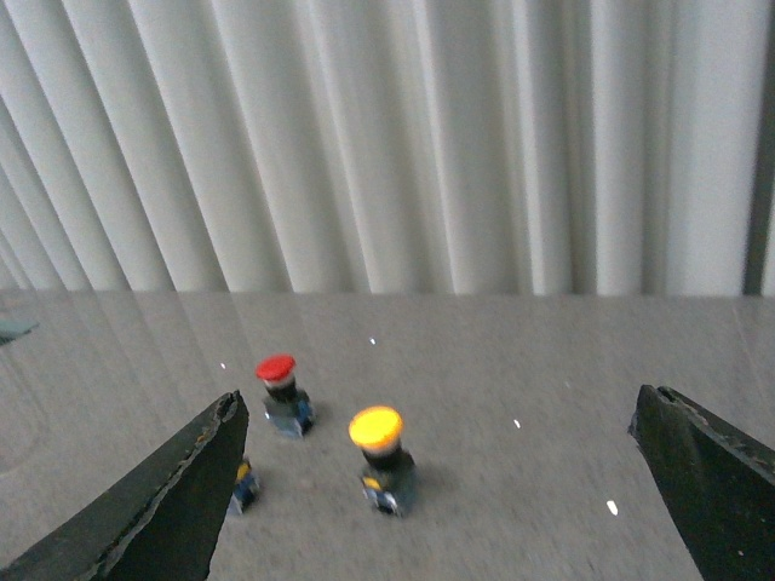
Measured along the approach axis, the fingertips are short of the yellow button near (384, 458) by 16 cm.
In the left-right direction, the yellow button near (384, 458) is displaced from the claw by 1 cm to the left.
